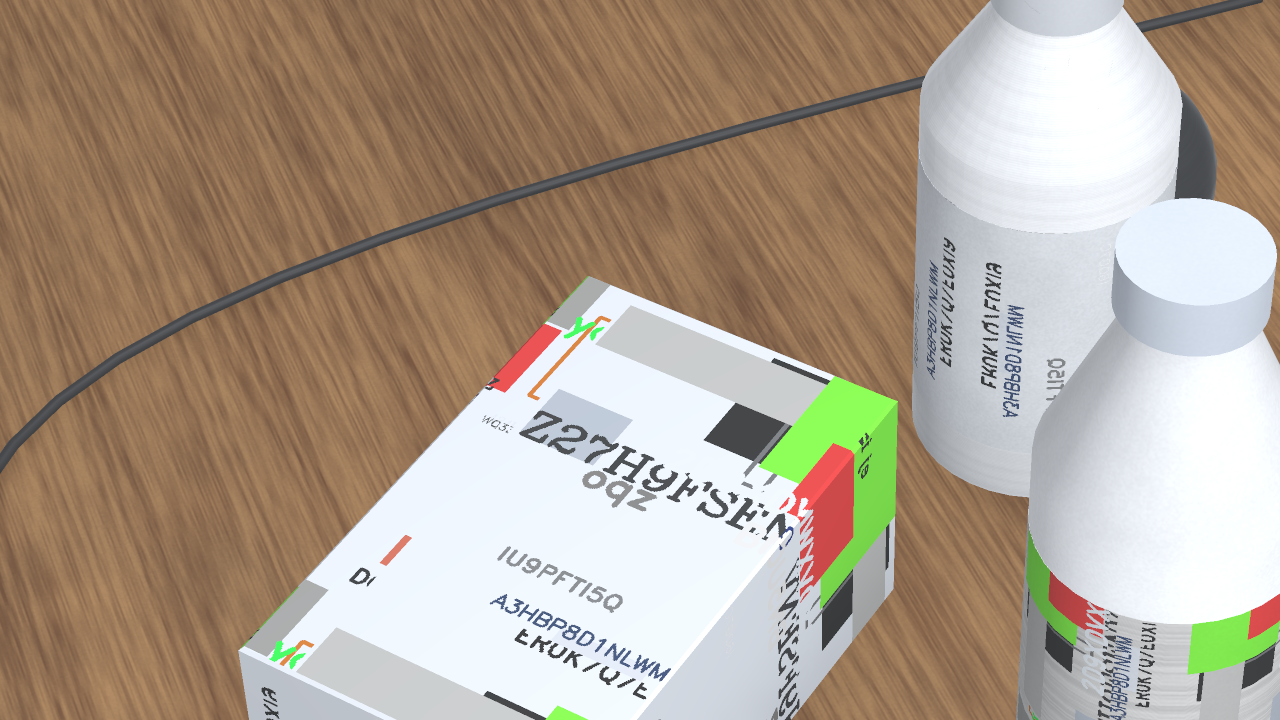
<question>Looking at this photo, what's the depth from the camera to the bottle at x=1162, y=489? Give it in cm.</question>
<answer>71.3 centimetres.</answer>
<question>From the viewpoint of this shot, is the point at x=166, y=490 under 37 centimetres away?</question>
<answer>No.</answer>
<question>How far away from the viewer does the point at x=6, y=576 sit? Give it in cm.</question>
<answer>89.6 centimetres.</answer>
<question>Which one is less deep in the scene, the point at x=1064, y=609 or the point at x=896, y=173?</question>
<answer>The point at x=1064, y=609.</answer>
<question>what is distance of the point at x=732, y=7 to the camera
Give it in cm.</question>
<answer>104.6 centimetres.</answer>
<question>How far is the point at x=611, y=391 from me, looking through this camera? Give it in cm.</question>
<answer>84.5 centimetres.</answer>
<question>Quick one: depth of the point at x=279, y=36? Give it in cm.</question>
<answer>104.3 centimetres.</answer>
